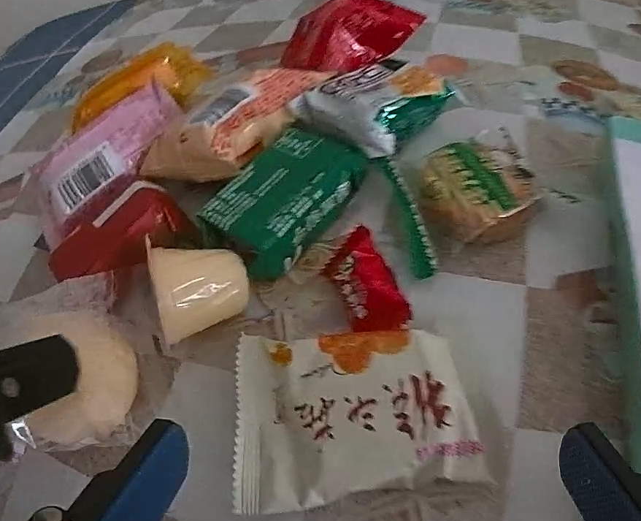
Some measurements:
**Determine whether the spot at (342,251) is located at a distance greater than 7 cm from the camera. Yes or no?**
Yes.

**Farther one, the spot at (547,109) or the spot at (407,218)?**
The spot at (547,109).

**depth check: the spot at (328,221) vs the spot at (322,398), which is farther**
The spot at (328,221).

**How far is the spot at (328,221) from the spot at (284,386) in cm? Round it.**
8 cm.

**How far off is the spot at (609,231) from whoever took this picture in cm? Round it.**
18 cm.

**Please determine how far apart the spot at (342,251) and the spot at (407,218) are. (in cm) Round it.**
3 cm.

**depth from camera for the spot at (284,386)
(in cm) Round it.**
15 cm.

